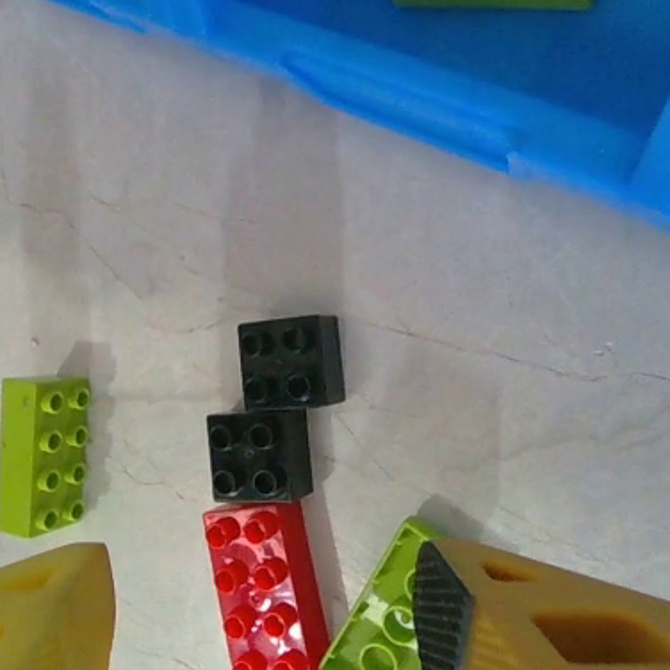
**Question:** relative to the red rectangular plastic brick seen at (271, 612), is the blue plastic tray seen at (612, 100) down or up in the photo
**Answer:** Up.

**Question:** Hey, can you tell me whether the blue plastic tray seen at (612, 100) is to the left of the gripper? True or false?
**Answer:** False.

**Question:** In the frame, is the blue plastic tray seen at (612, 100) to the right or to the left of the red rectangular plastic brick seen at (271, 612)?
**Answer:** Right.

